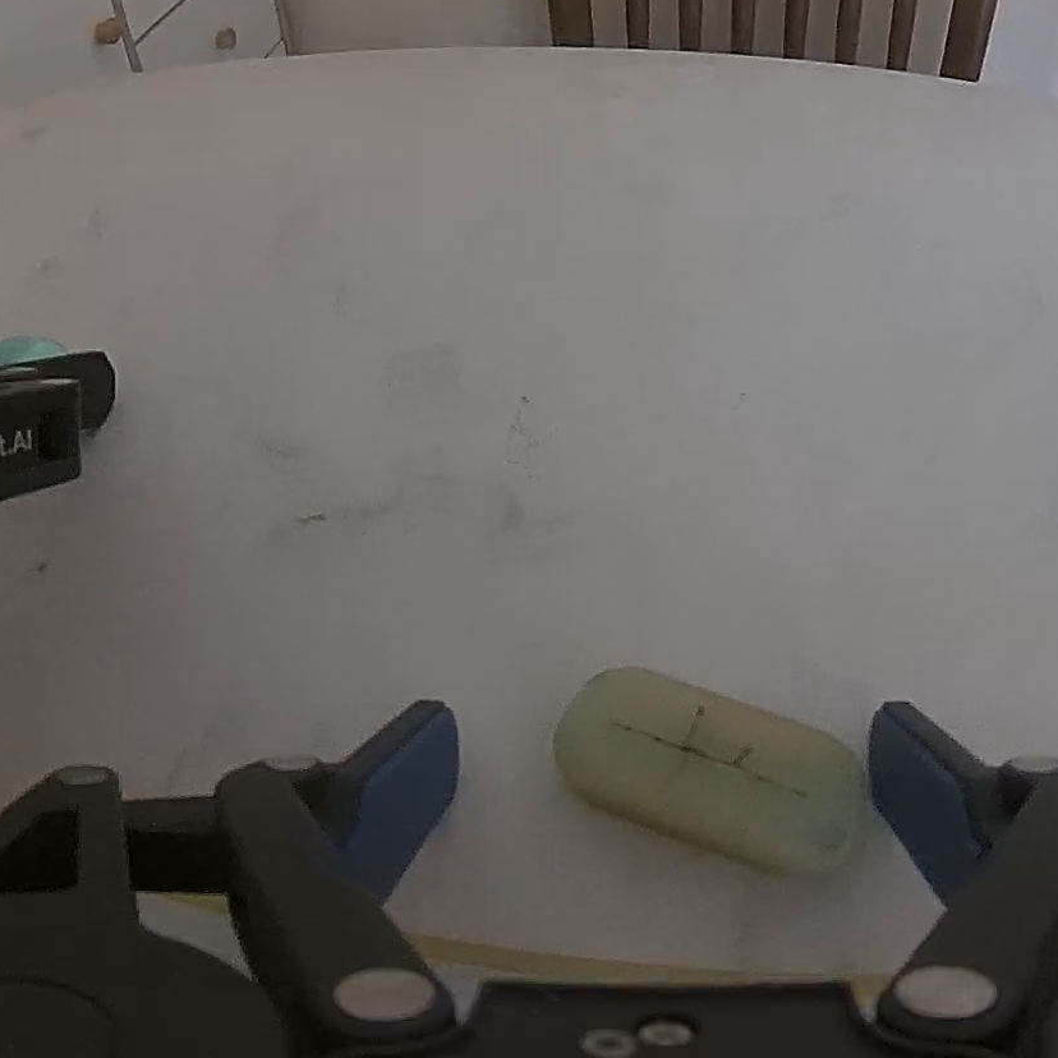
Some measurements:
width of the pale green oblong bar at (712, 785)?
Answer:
About 2.5 centimeters
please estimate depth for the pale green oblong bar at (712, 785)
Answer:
About 14.7 centimeters
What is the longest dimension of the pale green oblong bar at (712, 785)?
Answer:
About 5.4 centimeters
